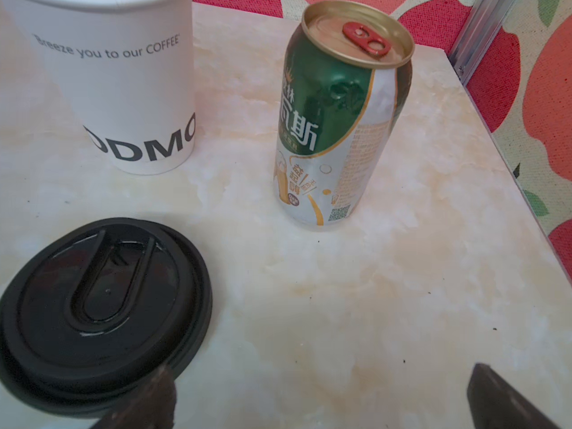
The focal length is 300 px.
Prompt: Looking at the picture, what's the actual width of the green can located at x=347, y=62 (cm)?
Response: Approx. 5.8 cm.

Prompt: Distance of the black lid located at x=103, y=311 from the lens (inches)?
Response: Approx. 5.3 in.

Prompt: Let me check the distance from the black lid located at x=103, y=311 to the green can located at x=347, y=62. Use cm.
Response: Approx. 14.8 cm.

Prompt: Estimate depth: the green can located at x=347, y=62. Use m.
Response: Approx. 0.125 m.

